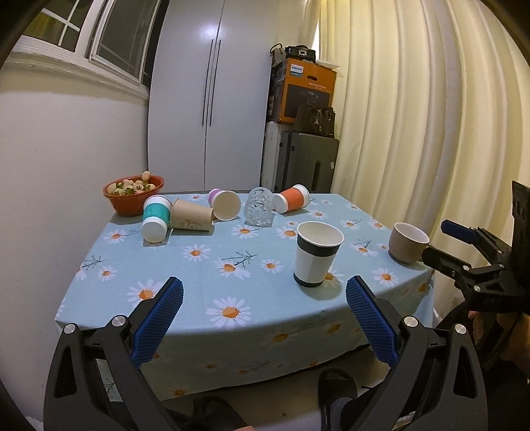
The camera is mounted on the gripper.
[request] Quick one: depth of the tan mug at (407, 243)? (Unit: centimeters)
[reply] Approx. 37 centimeters.
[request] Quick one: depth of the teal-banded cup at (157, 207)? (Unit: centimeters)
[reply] Approx. 39 centimeters.
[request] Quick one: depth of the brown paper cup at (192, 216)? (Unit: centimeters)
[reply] Approx. 41 centimeters.
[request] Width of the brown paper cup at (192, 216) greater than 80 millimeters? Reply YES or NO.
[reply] NO.
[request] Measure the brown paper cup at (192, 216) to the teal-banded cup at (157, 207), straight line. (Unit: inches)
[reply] Approx. 3 inches.
